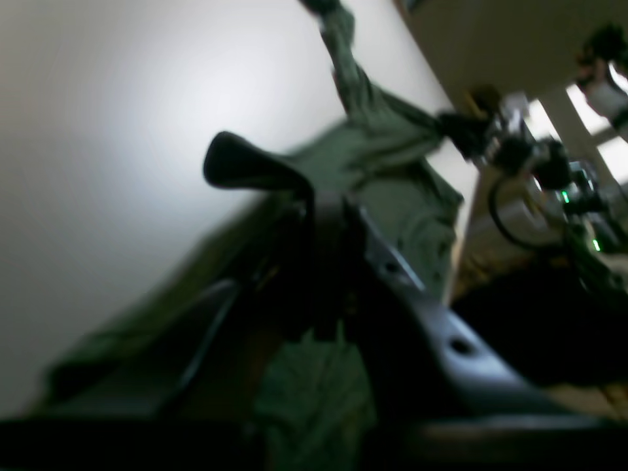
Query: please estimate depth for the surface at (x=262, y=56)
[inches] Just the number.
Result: 15.1
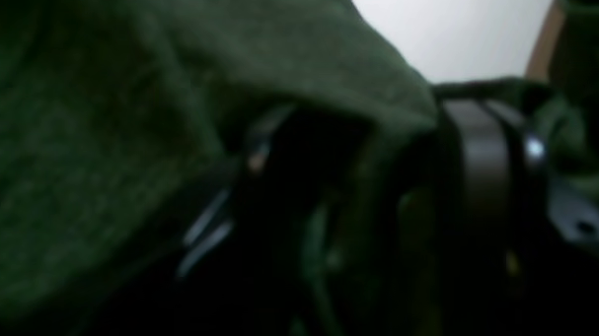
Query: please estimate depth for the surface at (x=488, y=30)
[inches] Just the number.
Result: 6.7
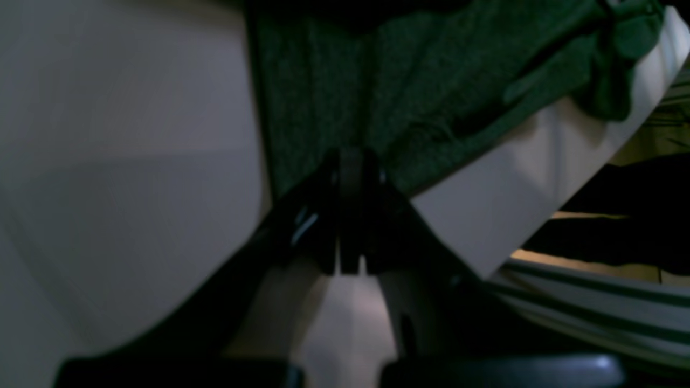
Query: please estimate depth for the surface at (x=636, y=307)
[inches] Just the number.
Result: 7.8
